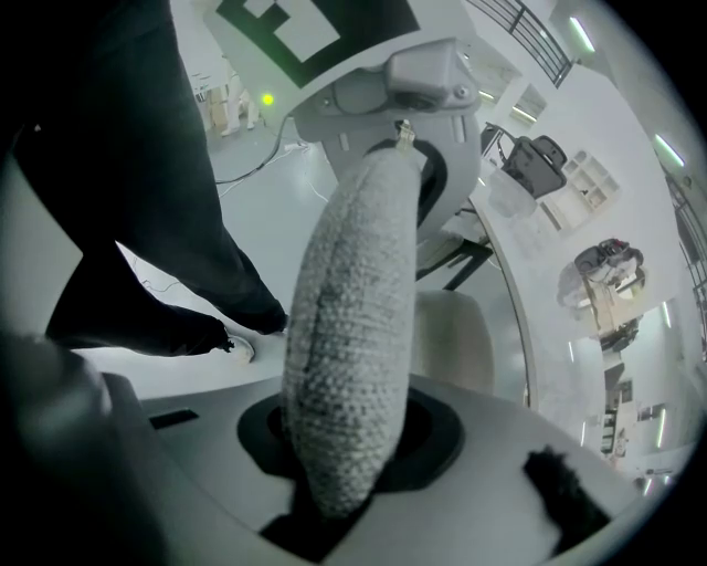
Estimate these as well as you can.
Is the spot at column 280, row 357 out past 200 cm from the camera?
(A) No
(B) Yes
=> (A) No
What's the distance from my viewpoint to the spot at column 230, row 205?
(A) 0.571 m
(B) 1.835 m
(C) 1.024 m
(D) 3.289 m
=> (C) 1.024 m
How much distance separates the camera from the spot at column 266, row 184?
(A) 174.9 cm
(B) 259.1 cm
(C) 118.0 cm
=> (C) 118.0 cm
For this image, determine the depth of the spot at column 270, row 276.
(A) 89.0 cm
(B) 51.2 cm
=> (A) 89.0 cm
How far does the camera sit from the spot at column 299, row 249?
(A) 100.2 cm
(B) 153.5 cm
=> (A) 100.2 cm
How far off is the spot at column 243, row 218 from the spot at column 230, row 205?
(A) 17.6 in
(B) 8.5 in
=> (B) 8.5 in
